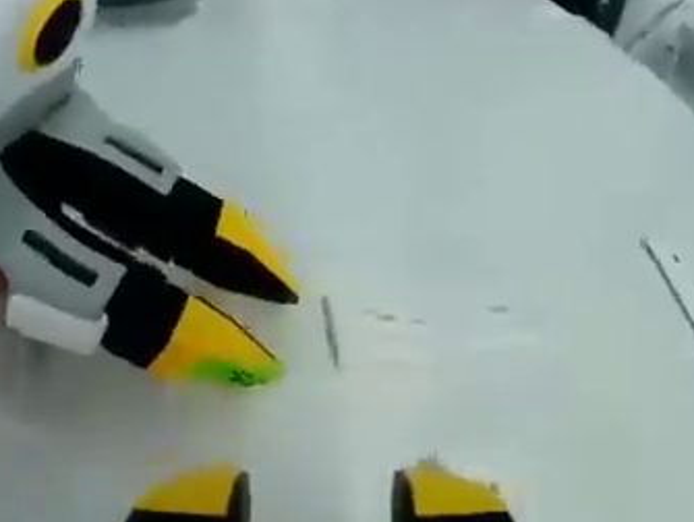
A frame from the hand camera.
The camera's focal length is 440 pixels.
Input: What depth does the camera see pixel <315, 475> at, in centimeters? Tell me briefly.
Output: Pixel <315, 475> appears at a camera distance of 15.2cm.
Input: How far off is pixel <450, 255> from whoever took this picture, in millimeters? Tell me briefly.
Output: Pixel <450, 255> lies at roughly 243mm from the camera.
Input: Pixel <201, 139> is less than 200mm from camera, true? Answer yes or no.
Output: No
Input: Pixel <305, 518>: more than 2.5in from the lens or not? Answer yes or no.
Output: Yes
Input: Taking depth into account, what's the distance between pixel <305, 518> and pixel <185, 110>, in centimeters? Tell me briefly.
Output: As the crow flies, pixel <305, 518> to pixel <185, 110> is 28.0cm.
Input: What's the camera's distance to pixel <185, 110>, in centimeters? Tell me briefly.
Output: Along the camera's viewing axis, pixel <185, 110> is 29.7cm out.
